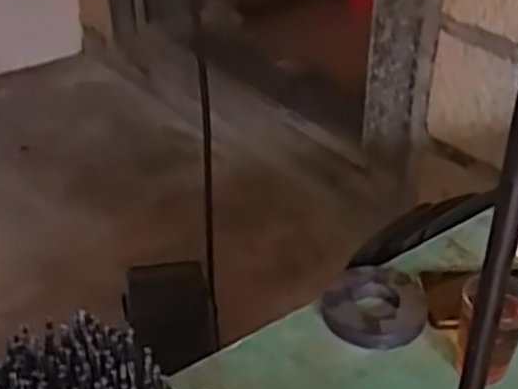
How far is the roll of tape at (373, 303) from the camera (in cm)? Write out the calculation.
Opposite edges: (320, 307), (427, 307)
Real size: about 9.9 cm
Size in pixels = 427 - 320 = 107 px
Focal length: about 790 px
Distance = focal length * real size / size in pixels = 790 * 9.9 / 107 = 73.1 cm
